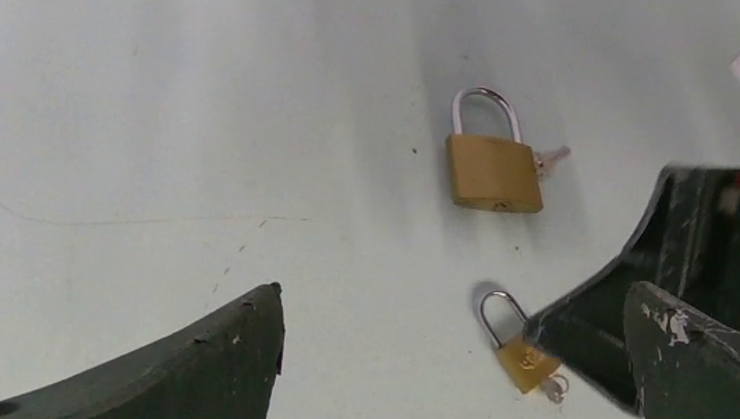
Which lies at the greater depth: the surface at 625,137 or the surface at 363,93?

the surface at 625,137

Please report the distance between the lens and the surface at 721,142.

53.1 cm

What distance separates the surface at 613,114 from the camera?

49.5 cm

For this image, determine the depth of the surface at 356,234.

36.8 cm

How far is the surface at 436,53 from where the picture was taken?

45.5 cm

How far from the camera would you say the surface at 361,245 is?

36.6 cm

